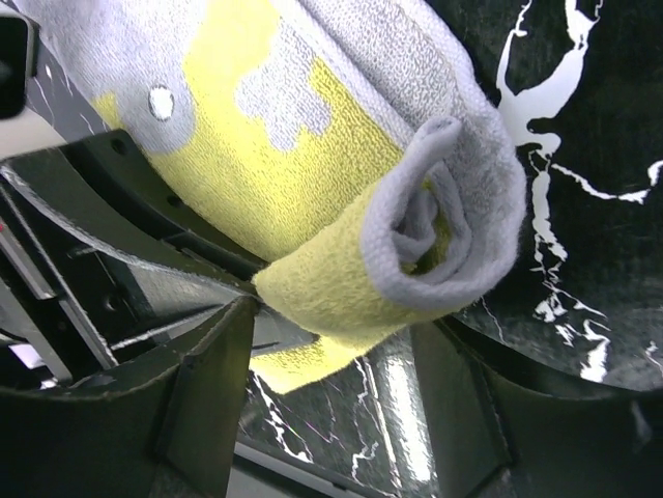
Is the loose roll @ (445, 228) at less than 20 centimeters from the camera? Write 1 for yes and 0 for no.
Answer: 1
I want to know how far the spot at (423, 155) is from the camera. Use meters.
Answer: 0.100 meters
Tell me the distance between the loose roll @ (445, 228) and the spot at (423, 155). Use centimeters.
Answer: 2.4 centimeters
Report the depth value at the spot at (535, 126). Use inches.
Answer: 4.2 inches
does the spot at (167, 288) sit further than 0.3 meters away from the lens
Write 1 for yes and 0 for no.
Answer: 0
